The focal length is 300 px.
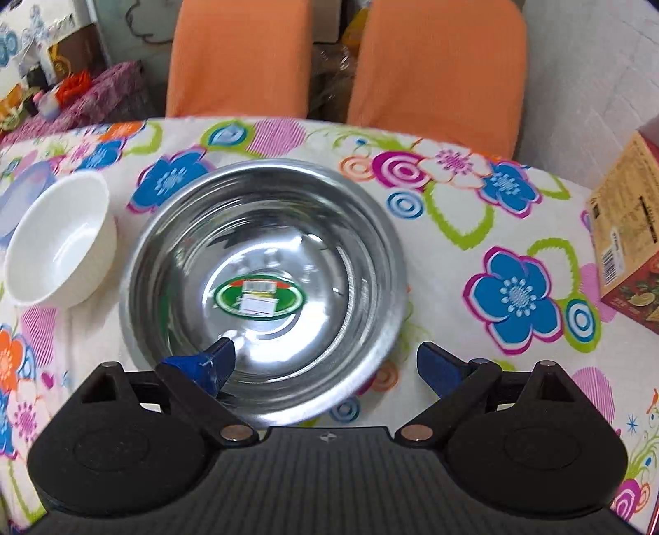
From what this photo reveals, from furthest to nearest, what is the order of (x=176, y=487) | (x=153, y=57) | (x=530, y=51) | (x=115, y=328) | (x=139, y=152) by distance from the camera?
1. (x=153, y=57)
2. (x=530, y=51)
3. (x=139, y=152)
4. (x=115, y=328)
5. (x=176, y=487)

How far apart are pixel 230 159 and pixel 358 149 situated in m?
0.112

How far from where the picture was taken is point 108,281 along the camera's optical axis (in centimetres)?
18.4

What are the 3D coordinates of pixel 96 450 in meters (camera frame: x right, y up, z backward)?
(-0.046, -0.036, -0.039)

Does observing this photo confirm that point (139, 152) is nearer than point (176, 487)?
No

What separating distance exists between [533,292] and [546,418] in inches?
6.77

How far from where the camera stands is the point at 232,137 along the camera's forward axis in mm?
262

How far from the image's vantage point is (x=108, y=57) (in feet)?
3.187

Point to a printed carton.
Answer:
[626,231]

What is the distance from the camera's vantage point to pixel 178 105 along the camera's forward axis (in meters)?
0.644

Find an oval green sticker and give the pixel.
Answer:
(258, 297)

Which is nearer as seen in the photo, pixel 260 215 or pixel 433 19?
pixel 260 215

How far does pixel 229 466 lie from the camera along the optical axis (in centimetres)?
4.5

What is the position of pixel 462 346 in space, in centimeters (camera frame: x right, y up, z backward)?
(8.1, -4.7, -17.1)

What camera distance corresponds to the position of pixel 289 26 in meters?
0.480

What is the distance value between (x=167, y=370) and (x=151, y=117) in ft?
5.426

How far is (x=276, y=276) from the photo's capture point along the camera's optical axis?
0.179 meters

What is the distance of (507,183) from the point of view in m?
0.245

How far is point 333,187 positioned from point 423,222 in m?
0.085
